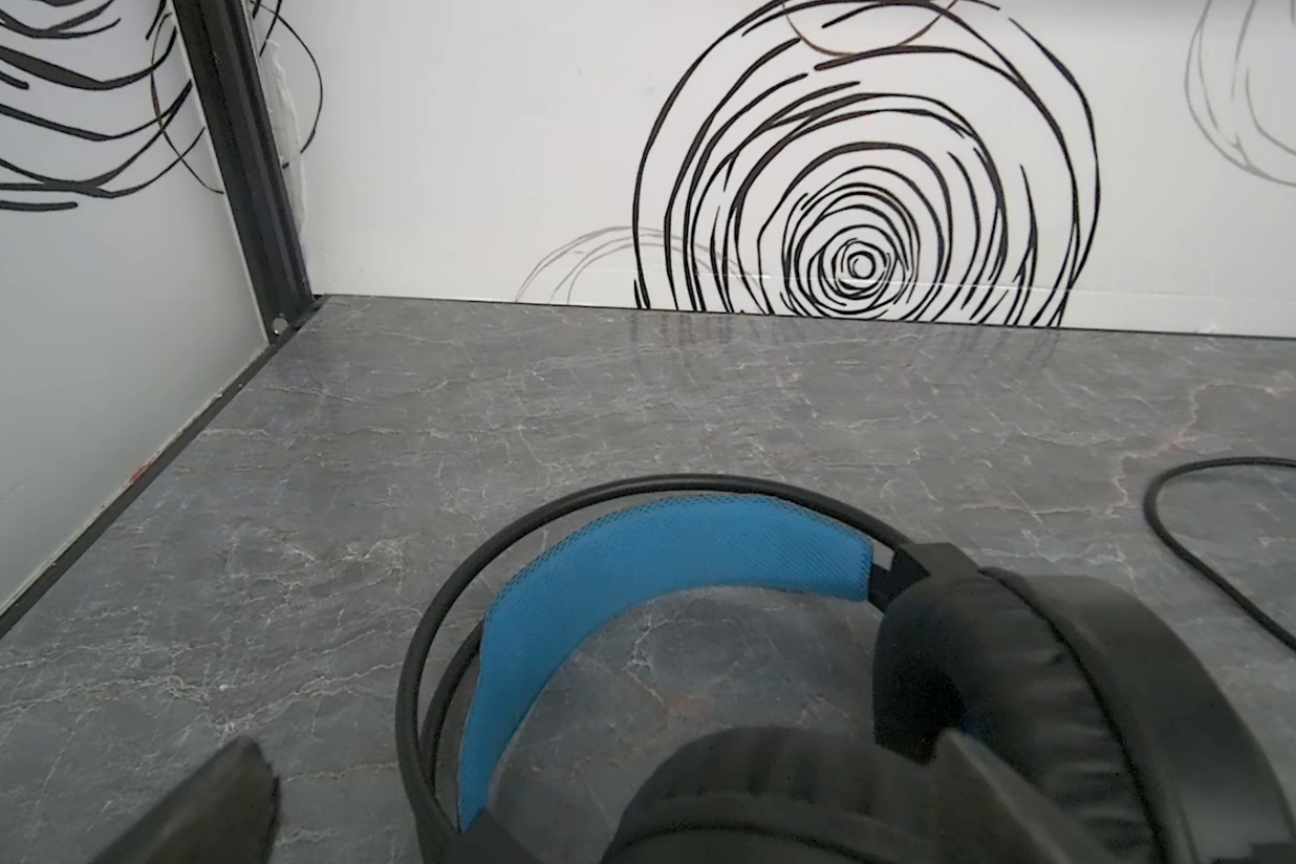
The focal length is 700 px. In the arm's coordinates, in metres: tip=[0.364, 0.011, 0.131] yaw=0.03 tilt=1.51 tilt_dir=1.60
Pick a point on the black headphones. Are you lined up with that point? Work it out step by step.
Black headphones: at (1046, 667)
Going straight down, the gripper lands: below the image
Error right in the image ≈ 0.094 m
Error up in the image ≈ 0.040 m
Image right, in the arm's axes = (cos(yaw), sin(yaw)) = (cos(0.03), sin(0.03)) = (1.000, 0.030)
Image up, in the arm's axes = (-sin(yaw), cos(yaw)) = (-0.030, 1.000)
Move = error right × image right + error up × image up = 0.094 × (1.000, 0.030) + 0.040 × (-0.030, 1.000) = (0.093, 0.043) m
Target = tip + move = (0.364, 0.011) + (0.093, 0.043) = (0.457, 0.054) m
Length of the move = √(0.093² + 0.043²) = 0.102 m
Lined up (within 0.02 m)? 0.102 ≥ 0.02, so no
